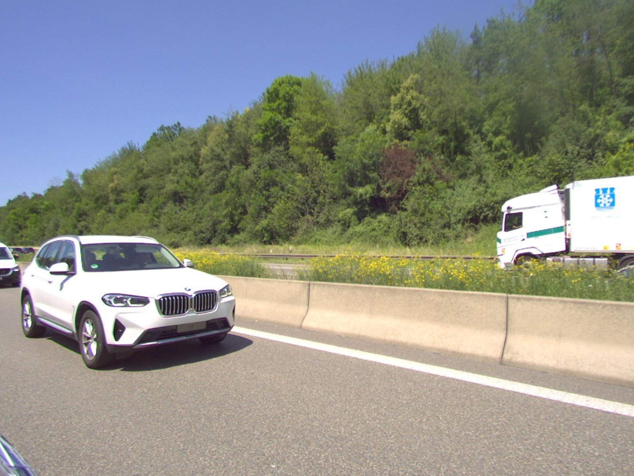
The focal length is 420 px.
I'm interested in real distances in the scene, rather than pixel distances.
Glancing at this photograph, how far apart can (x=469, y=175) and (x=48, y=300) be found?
4140 cm

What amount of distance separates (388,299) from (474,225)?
3113 cm

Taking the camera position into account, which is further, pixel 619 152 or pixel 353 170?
pixel 353 170

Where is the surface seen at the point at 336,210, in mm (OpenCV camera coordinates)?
(2140, -2946, 45422)

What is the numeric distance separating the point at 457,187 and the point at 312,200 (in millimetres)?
17026

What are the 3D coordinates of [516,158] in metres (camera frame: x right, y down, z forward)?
(19.36, -7.51, 39.83)

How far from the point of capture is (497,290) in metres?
5.62

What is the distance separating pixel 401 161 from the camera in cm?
4104

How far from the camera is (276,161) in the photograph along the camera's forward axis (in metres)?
55.0

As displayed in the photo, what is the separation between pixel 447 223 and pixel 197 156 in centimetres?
5818

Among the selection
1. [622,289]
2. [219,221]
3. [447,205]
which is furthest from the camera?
[219,221]

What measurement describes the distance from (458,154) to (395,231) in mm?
11808

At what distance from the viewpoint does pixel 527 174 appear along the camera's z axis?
3810cm

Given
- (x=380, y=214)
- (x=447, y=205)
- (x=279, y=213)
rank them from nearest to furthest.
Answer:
(x=447, y=205) < (x=380, y=214) < (x=279, y=213)

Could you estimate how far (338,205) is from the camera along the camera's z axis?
45354 mm

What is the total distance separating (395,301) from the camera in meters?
6.22

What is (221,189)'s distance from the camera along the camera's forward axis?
71.3 meters

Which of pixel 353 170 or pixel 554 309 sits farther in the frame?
pixel 353 170

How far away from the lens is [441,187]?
118 feet

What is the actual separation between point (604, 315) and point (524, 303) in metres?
0.83

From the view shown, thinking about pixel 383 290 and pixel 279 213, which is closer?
pixel 383 290

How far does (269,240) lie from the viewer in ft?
162

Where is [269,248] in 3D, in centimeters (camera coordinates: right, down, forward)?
(-523, 113, 4607)
